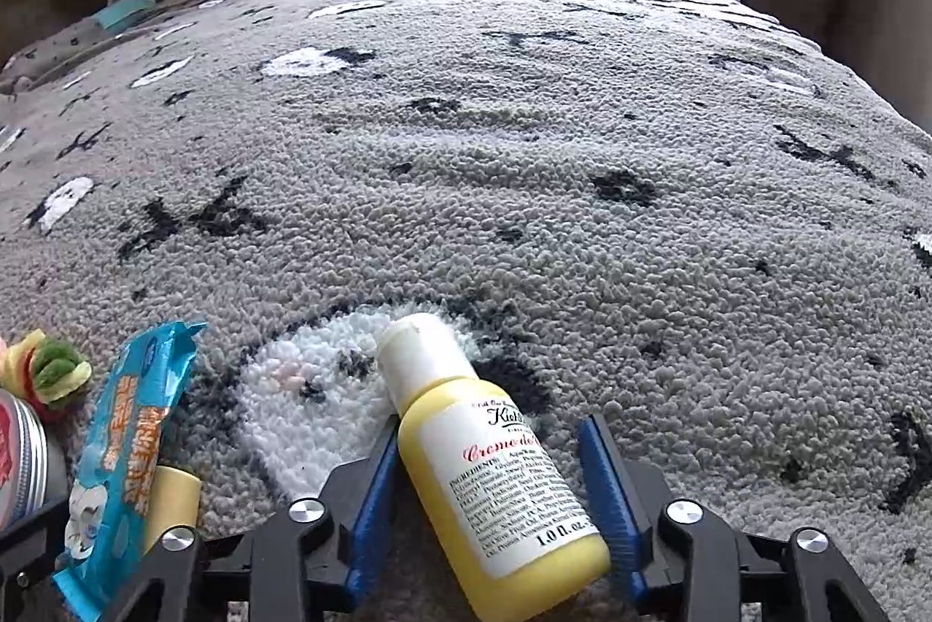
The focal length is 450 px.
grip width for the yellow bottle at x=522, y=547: 0.029m
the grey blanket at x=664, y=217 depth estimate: 0.175m
